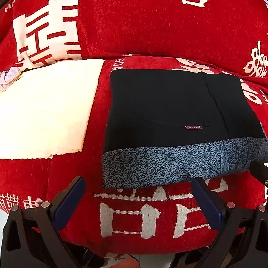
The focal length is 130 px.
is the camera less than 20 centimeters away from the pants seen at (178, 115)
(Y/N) Y.
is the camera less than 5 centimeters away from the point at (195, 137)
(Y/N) N.
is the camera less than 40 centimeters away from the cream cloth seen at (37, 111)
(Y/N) Y.
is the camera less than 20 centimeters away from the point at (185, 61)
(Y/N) N.
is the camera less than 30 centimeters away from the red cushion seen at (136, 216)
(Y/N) Y.
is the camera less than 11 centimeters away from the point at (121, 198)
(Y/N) N.
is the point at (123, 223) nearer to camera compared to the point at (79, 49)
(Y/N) Y.
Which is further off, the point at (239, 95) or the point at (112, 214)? Farther: the point at (239, 95)
